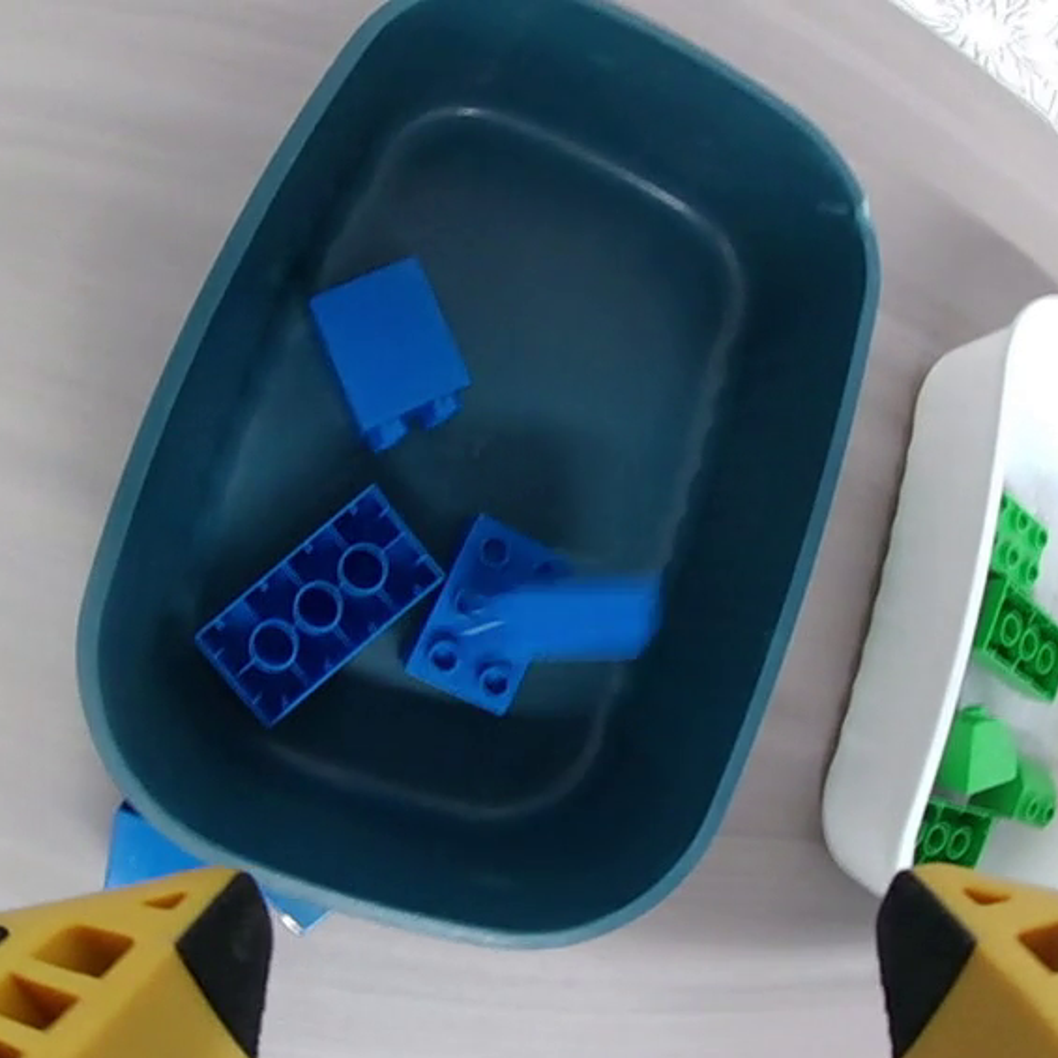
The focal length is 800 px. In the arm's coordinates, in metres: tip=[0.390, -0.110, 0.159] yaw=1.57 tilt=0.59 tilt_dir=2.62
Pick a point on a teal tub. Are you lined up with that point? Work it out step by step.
Teal tub: pixel (815, 377)
Spot straight below the gripper: (390, 729)
Error right in the image ≈ 0.114 m
Error up in the image ≈ 0.105 m
Image right, in the arm's axes = (cos(yaw), sin(yaw)) = (cos(1.57), sin(1.57)) = (0.001, 1.000)
Image up, in the arm's axes = (-sin(yaw), cos(yaw)) = (-1.000, 0.001)
Move = error right * image right + error up * image up = 0.114 * (0.001, 1.000) + 0.105 * (-1.000, 0.001) = (-0.105, 0.114) m
New position = tip + move = (0.390, -0.110) + (-0.105, 0.114) = (0.285, 0.004) m
Distance to move = sqrt((-0.105)^2 + 0.114^2) = 0.155 m
Lined up (within 0.02 m)? 0.155 >= 0.02, so no
